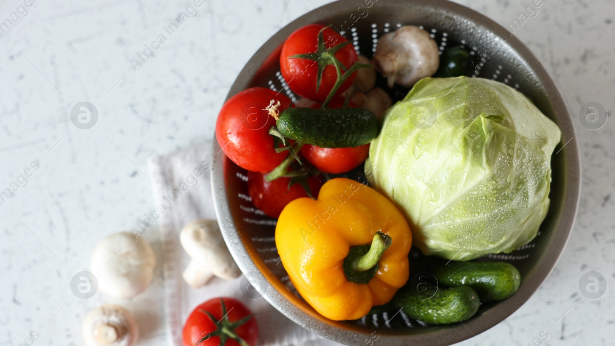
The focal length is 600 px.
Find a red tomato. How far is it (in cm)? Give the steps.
Location: (250, 129)
Edges: (250, 87), (250, 170)
Size in pixels = 170 - 87 = 83 px
Actual size ≈ 5.7 cm
Depth = focal length × actual size / size in pixels = 600 × 5.7 / 83 = 41.2 cm
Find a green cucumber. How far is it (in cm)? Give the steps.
Location: (329, 126)
Edges: (276, 124), (379, 128)
Size in pixels = √((379 - 276)² + (128 - 124)²) = 103 px
Actual size ≈ 7.1 cm
Depth = focal length × actual size / size in pixels = 600 × 7.1 / 103 = 41.4 cm
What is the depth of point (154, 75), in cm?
56.6
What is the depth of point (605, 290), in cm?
55.2
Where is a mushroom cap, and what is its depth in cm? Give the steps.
Location: (123, 264)
Edges: (119, 297), (126, 232)
Size in pixels = √((126 - 119)² + (297 - 232)²) = 65 px
Actual size ≈ 5.7 cm
Depth = focal length × actual size / size in pixels = 600 × 5.7 / 65 = 52.6 cm
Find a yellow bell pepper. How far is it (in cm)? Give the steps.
Location: (344, 249)
Edges: (310, 198), (379, 304)
Size in pixels = √((379 - 310)² + (304 - 198)²) = 126 px
Actual size ≈ 9.0 cm
Depth = focal length × actual size / size in pixels = 600 × 9.0 / 126 = 42.9 cm
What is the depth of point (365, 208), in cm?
42.8
